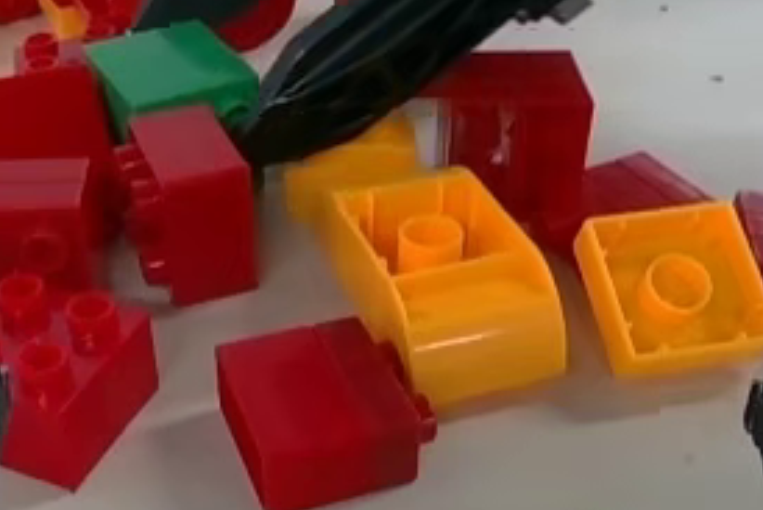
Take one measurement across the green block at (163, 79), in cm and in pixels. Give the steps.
Physical span ≈ 3.6 cm
Endpoints: (102, 86), (254, 70)
Span in the image = sqrt((254 - 102)^2 + (86 - 70)^2) = 153 px
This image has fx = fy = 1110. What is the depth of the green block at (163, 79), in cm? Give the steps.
Depth = focal length * physical span / span in the image = 1110 * 3.6 / 153 = 26.1 cm
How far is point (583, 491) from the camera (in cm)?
20.2
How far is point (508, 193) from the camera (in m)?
0.253
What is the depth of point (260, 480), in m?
0.194
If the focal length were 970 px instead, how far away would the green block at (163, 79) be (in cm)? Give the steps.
Depth = focal length * physical span / span in the image = 970 * 3.6 / 153 = 22.8 cm
